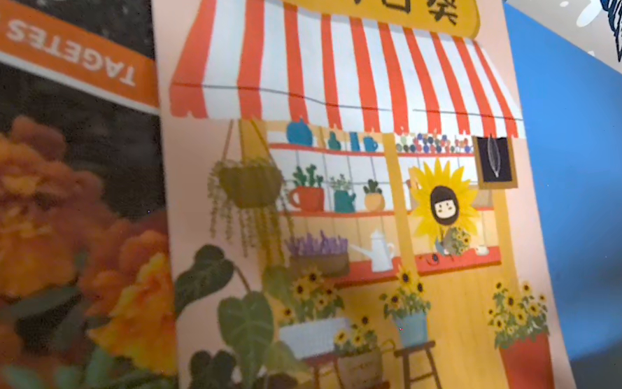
Between the surface at x=154, y=181 and the surface at x=369, y=89, the more distant from the lens is the surface at x=369, y=89.
Relative to the camera, the surface at x=240, y=171 sits at a depth of 0.110 metres.
The estimated depth of the surface at x=237, y=111 from the camera is 0.114 metres.
The range from the camera to the surface at x=118, y=0 is 0.109 metres.
The picture puts the surface at x=394, y=128 at a depth of 0.132 metres.
